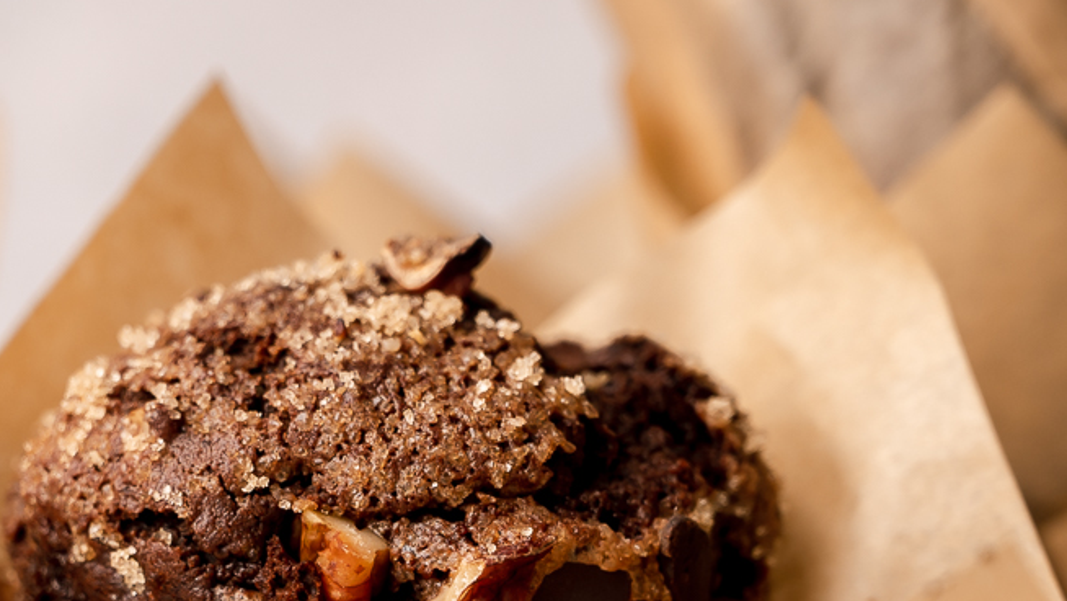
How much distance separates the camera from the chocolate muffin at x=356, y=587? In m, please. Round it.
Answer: 0.18 m, roughly.
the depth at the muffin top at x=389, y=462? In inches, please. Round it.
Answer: Close to 7 in.
